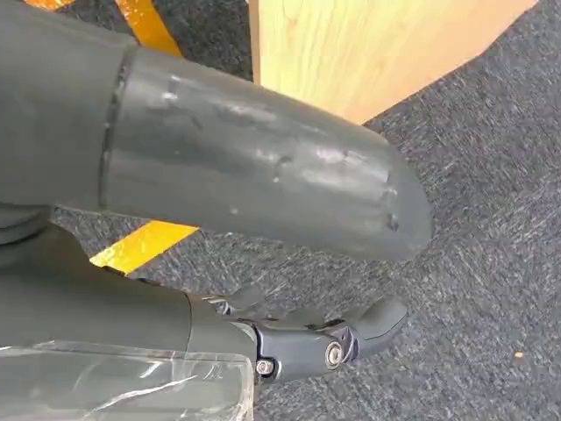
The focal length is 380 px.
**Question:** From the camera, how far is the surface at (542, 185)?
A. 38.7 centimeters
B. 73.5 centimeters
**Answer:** B

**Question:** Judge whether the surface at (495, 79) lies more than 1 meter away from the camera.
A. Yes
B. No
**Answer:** B

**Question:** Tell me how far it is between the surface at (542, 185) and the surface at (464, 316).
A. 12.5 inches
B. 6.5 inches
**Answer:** A

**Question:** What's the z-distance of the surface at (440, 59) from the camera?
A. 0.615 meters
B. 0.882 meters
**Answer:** A

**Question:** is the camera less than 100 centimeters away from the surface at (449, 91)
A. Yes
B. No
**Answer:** A

